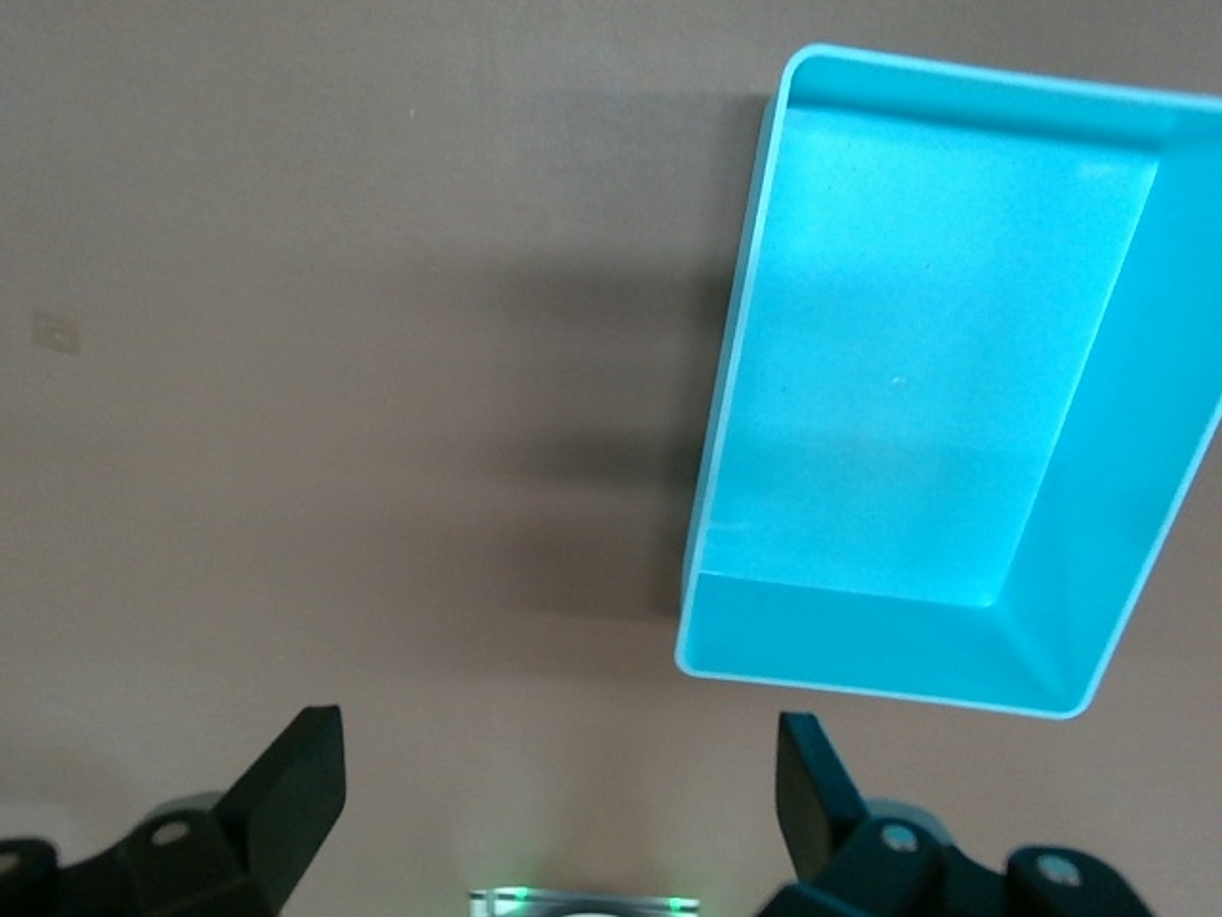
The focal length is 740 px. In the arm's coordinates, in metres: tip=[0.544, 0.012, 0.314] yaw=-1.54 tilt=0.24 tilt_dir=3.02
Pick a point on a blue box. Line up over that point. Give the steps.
Blue box: at (969, 392)
Spot straight below the gripper: (611, 382)
Error right in the picture: about 0.222 m
Error up in the picture: about -0.006 m
Picture right, in the arm's axes = (cos(yaw), sin(yaw)) = (cos(-1.54), sin(-1.54)) = (0.031, -1.000)
Picture up, in the arm's axes = (-sin(yaw), cos(yaw)) = (1.000, 0.031)
Move = error right * picture right + error up * picture up = 0.222 * (0.031, -1.000) + (-0.006) * (1.000, 0.031) = (0.001, -0.222) m
Goal = tip + move = (0.544, 0.012) + (0.001, -0.222) = (0.545, -0.210) m
Length of the move = sqrt(0.001^2 + (-0.222)^2) = 0.222 m
Lined up to begin with (within 0.02 m)? 0.222 >= 0.02, so no
